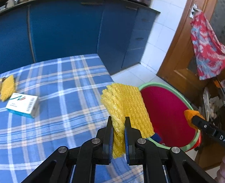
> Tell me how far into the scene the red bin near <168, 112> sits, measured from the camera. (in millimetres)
405
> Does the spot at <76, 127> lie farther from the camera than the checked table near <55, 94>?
nope
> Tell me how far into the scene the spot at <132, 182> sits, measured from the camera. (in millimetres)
141
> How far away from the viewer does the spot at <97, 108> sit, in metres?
0.241
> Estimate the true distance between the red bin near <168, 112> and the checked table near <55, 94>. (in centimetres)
41.3
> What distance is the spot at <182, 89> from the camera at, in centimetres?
114.7
